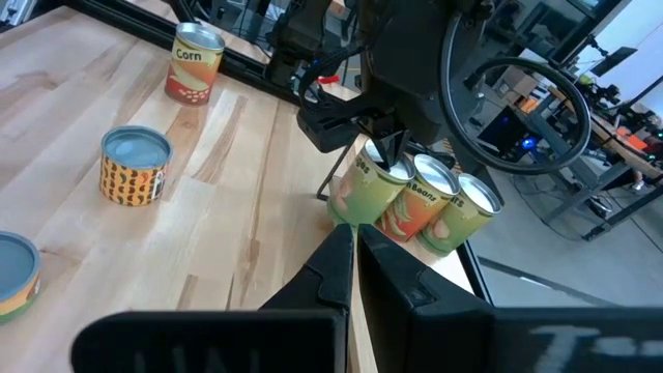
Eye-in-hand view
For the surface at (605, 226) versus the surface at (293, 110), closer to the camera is the surface at (293, 110).
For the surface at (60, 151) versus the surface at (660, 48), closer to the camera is the surface at (60, 151).
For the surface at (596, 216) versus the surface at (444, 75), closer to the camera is the surface at (444, 75).
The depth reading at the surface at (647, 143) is 3.07 meters.
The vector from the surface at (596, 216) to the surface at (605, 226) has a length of 0.14 meters.
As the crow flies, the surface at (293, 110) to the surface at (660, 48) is 4.57 meters.
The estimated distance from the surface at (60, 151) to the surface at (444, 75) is 0.39 meters.
